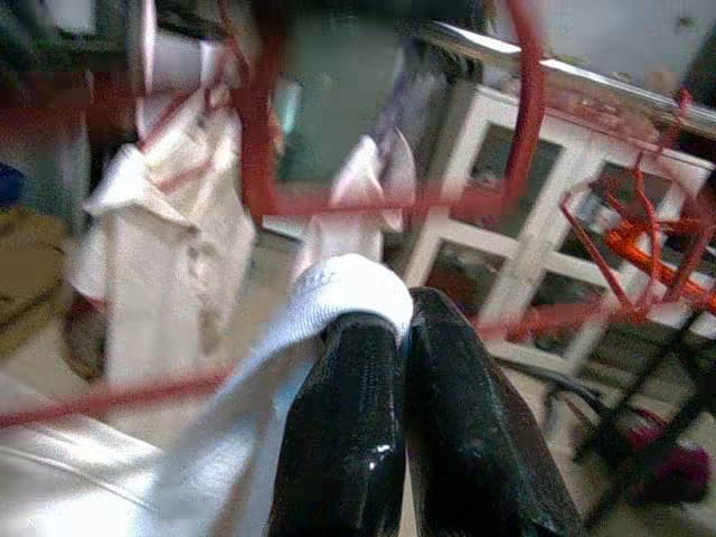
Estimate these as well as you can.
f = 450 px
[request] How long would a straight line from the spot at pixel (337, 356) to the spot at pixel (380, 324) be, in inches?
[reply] approx 0.4 inches
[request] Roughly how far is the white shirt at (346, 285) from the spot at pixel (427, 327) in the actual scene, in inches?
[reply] roughly 0.7 inches
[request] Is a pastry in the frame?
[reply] no
